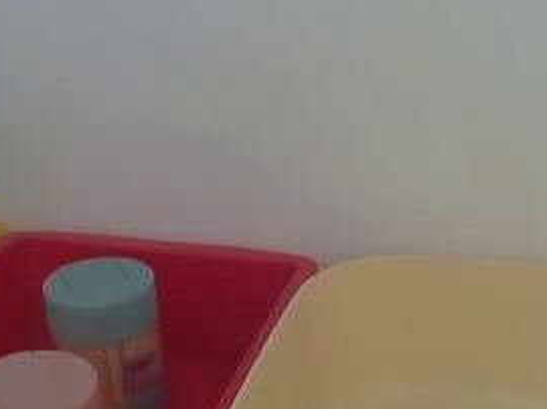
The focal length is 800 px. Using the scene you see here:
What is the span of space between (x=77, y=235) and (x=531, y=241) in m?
0.240

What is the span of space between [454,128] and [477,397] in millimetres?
133

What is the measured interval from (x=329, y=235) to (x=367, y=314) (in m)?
0.047

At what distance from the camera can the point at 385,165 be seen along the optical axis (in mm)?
386

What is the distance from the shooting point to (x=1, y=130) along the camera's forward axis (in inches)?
17.72

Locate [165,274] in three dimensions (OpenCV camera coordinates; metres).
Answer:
(-0.057, 0.037, 0.422)

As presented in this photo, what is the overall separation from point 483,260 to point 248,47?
14.9 cm

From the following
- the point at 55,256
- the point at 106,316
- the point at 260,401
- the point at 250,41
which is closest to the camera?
the point at 260,401

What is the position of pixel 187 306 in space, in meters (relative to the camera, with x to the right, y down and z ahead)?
(-0.046, 0.055, 0.425)

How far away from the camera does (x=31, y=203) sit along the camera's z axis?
460 millimetres

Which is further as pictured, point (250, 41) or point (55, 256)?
point (55, 256)

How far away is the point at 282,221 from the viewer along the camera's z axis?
1.362 feet

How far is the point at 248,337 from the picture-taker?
0.421 m

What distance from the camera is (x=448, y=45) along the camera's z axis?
1.171 ft

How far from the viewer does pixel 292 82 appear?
388 mm

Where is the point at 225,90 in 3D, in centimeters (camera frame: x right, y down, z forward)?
(-2.3, -5.5, 40.0)

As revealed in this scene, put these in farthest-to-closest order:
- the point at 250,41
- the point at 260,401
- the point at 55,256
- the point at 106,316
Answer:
the point at 55,256
the point at 250,41
the point at 106,316
the point at 260,401

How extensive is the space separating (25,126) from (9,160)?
0.025 metres

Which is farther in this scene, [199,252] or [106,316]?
[199,252]

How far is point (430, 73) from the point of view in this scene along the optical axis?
0.364 meters

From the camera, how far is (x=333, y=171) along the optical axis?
39.6 centimetres

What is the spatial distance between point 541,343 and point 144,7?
25.0cm
